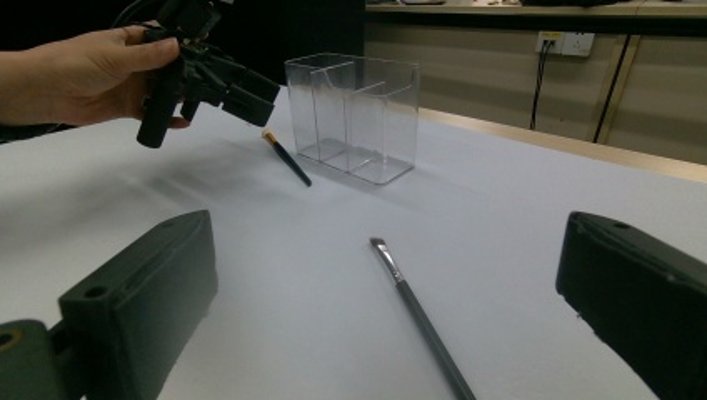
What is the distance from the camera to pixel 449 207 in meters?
0.300

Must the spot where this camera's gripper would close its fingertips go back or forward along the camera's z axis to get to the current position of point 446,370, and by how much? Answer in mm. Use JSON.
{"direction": "forward", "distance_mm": 63}

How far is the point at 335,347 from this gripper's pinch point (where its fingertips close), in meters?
0.108

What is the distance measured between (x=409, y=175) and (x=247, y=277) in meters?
0.183

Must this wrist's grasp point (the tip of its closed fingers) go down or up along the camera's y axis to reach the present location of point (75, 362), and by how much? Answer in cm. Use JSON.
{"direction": "down", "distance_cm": 1.8}

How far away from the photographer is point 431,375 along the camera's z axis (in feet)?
0.571

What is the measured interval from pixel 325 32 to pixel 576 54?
864mm

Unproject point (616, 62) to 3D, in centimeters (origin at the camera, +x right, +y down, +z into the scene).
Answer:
(87.8, -45.7, 119.9)

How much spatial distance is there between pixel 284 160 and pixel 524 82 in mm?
1289

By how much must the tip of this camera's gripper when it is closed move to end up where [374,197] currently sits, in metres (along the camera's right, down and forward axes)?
(0.010, -0.008, 0.208)

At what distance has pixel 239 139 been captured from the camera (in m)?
0.460

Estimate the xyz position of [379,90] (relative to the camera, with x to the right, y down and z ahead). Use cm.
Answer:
(2.6, -10.6, 35.2)

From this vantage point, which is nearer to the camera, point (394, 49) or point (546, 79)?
point (546, 79)

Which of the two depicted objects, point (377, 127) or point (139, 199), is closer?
point (377, 127)

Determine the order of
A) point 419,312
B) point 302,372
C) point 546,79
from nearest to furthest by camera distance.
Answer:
point 302,372
point 419,312
point 546,79

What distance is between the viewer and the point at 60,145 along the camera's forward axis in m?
0.472

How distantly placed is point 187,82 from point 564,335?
1.011 feet

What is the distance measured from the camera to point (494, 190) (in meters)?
0.319

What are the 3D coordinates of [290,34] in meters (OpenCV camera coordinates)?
(-0.197, -0.528, 1.154)

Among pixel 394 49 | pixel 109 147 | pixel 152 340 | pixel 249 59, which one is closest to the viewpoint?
pixel 152 340

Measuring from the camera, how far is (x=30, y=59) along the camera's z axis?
266mm

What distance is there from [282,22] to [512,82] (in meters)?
0.890

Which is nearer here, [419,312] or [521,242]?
[419,312]

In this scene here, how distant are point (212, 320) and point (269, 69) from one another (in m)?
1.069

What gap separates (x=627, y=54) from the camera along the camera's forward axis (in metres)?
1.176

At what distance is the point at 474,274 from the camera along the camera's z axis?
0.231 metres

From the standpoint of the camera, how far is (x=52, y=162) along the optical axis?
1.398 feet
